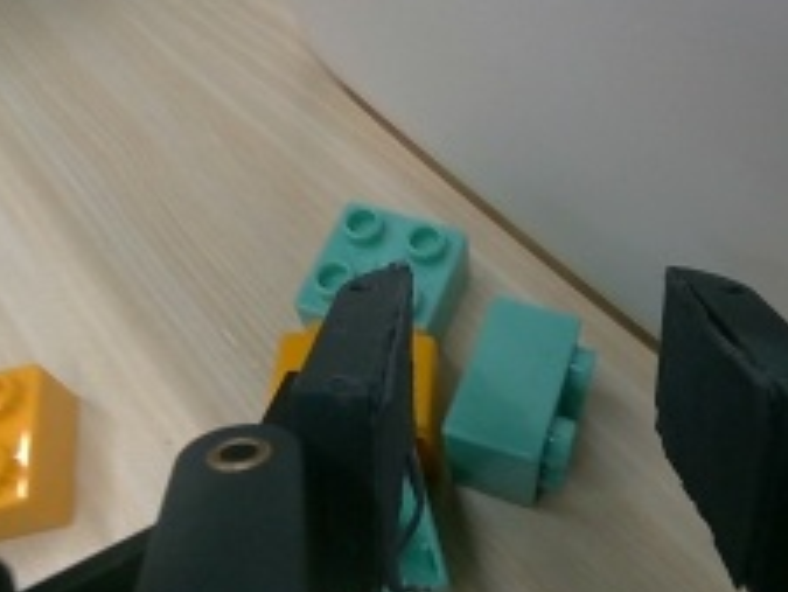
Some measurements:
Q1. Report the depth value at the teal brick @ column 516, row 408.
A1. About 14.3 cm.

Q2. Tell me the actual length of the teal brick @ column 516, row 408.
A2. About 3.9 cm.

